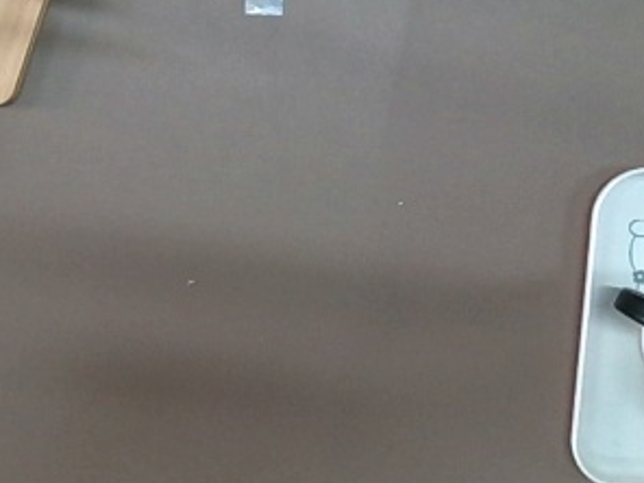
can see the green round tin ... No.
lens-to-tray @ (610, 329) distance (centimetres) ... 57.9
